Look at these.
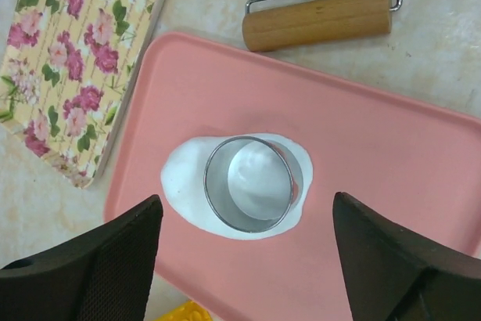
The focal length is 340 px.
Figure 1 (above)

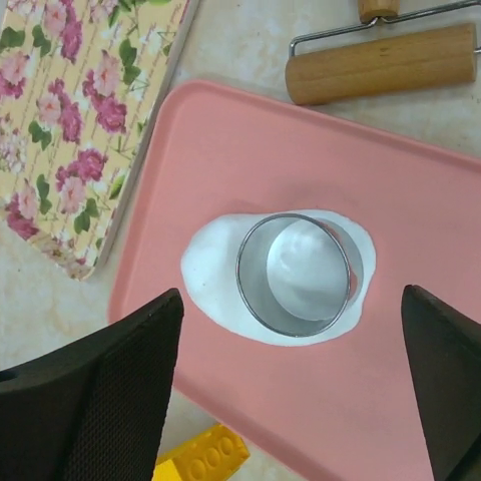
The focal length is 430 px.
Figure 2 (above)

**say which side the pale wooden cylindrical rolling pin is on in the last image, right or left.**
right

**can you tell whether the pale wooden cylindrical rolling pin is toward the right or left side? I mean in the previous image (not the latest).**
right

